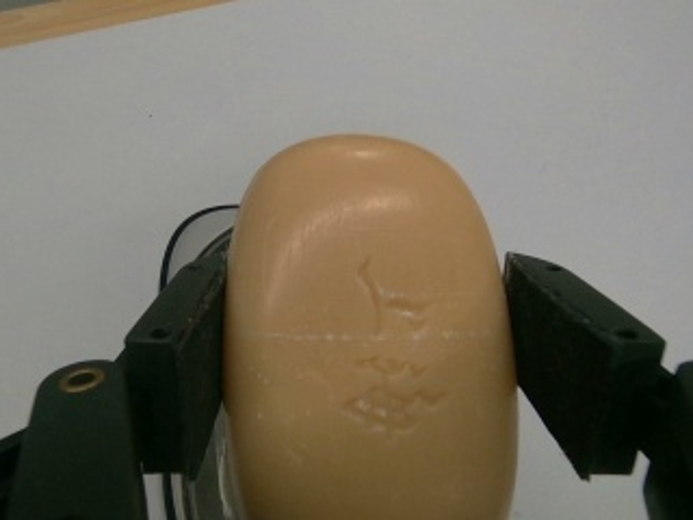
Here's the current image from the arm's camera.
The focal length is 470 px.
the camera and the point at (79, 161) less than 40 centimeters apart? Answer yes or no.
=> Yes
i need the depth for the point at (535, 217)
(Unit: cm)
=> 23.5 centimeters
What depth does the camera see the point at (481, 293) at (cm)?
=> 9.0 centimeters
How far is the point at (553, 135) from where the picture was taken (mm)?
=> 264 millimeters
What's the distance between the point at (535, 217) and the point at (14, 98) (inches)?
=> 11.5 inches
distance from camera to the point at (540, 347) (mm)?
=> 87 millimeters
